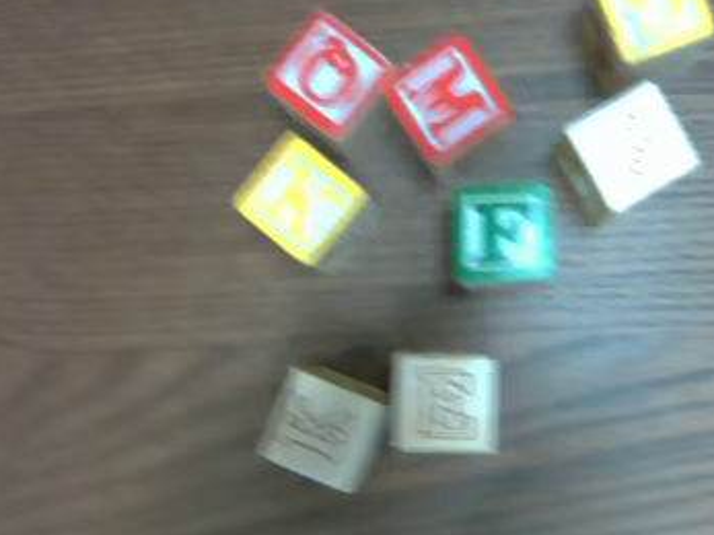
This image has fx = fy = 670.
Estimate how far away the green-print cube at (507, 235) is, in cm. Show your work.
True size ≈ 3.0 cm
Opposite edges: (455, 235), (554, 235)
Size in the image = 554 − 455 = 99 px
Depth = focal length × true size ÷ size in the image = 670 × 3.0 ÷ 99 = 20.3 cm
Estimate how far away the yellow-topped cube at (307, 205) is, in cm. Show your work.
True size ≈ 3.3 cm
Opposite edges: (259, 165), (341, 234)
Size in the image = √((341 − 259)² + (234 − 165)²) = 107 px
Depth = focal length × true size ÷ size in the image = 670 × 3.3 ÷ 107 = 20.7 cm
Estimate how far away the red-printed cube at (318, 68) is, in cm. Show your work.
True size ≈ 3.1 cm
Opposite edges: (288, 46), (369, 106)
Size in the image = √((369 − 288)² + (106 − 46)²) = 101 px
Depth = focal length × true size ÷ size in the image = 670 × 3.1 ÷ 101 = 20.6 cm
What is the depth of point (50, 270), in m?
0.241
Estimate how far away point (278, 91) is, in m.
0.204
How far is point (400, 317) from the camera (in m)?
0.236
